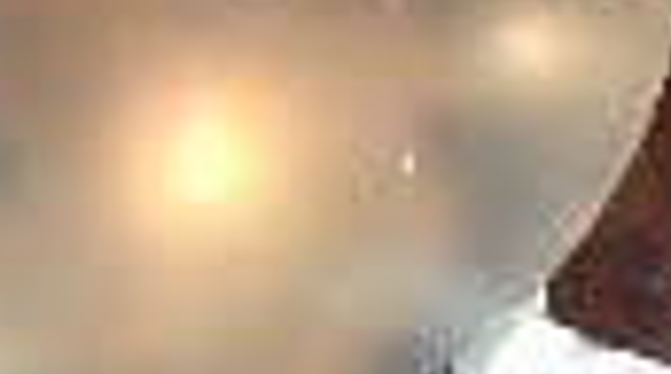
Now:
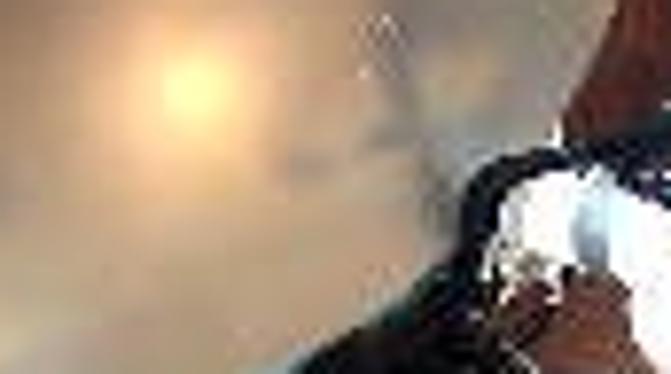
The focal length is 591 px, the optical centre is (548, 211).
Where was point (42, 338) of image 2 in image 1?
[19, 359]
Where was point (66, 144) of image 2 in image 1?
[95, 189]
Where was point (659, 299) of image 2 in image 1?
out of view
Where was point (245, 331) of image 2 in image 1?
out of view
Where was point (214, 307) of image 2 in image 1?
out of view
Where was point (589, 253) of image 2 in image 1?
out of view
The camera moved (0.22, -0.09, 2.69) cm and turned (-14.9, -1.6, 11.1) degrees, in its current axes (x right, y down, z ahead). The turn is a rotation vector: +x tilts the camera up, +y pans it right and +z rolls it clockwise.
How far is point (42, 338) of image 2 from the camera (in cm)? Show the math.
Same point in image 1: (19, 359)
Lens distortion: too large to triangulate
Estimated depth ≈ 26.1 cm
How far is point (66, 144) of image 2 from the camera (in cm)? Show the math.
Same point in image 1: (95, 189)
Lens distortion: too large to triangulate
Estimated depth ≈ 25.6 cm
